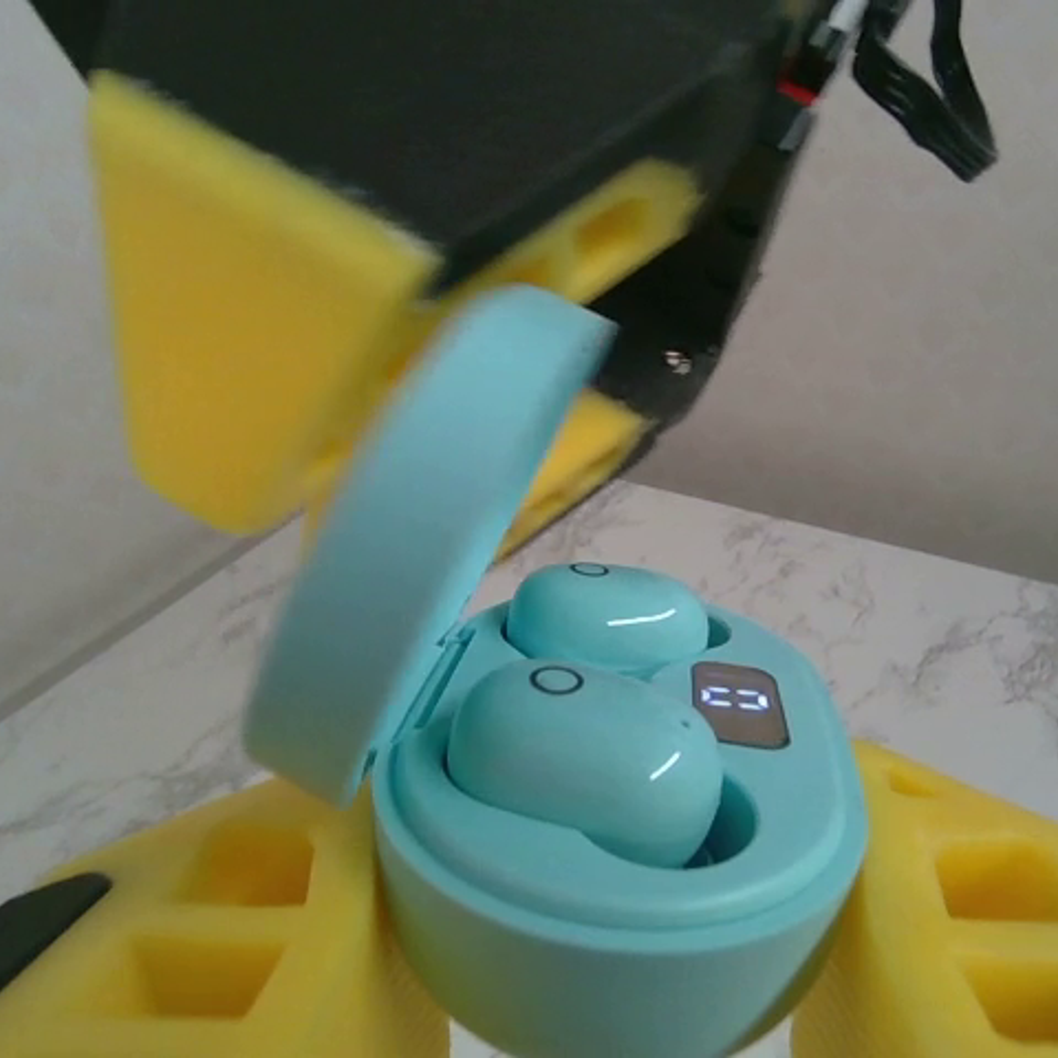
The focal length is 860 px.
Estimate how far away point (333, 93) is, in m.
0.074
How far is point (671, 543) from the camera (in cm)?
69.1
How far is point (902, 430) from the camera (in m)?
0.708
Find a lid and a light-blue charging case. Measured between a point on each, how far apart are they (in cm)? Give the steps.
Lid: pixel (428, 501), depth ≈ 4.9 cm
Light-blue charging case: pixel (565, 948), depth ≈ 5.2 cm
Difference in the image plane ≈ 2.8 cm
Depth difference = 5.2 − 4.9 = 0.3 cm
Distance = √(difference in the image plane² + depth difference²) = √(2.8² + 0.3²) = 2.8 cm
